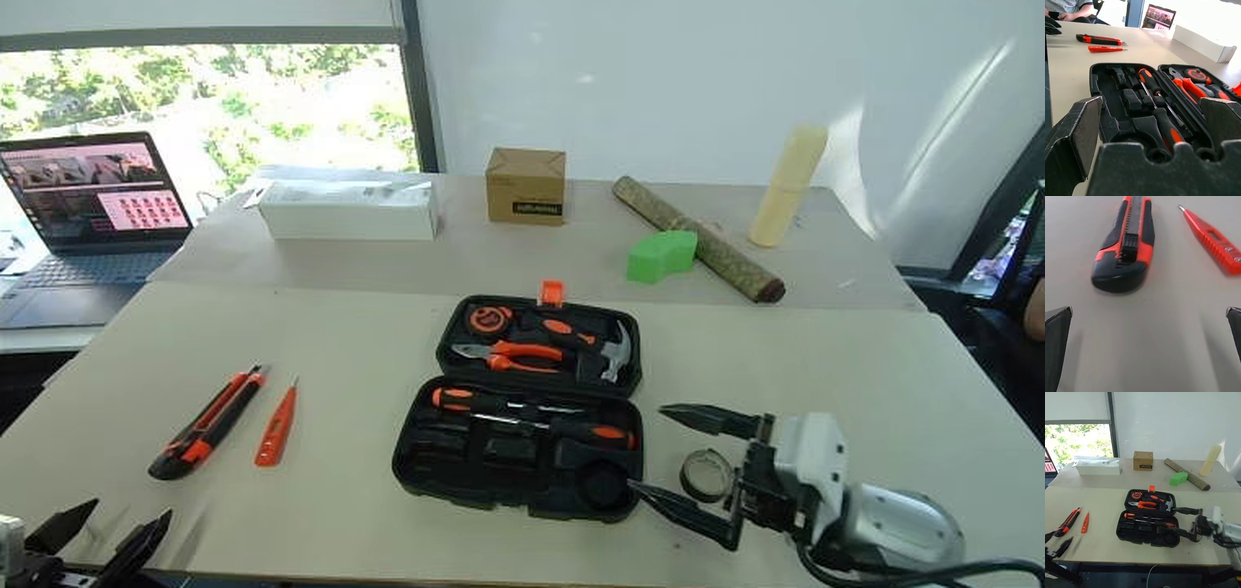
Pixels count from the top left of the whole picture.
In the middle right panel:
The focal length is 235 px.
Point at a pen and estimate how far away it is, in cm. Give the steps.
Pixel: (1215, 244)
Opposite edges: (1205, 247), (1219, 232)
Span in pixels = sqrt((1219 - 1205)^2 + (247 - 232)^2) = 21 px
Actual span ≈ 1.7 cm
Depth = focal length * actual span / span in pixels = 235 * 1.7 / 21 = 19.0 cm
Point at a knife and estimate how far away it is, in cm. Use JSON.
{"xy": [1126, 241], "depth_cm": 16.7}
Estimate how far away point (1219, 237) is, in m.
0.186
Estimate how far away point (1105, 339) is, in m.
0.128
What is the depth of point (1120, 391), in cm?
10.9
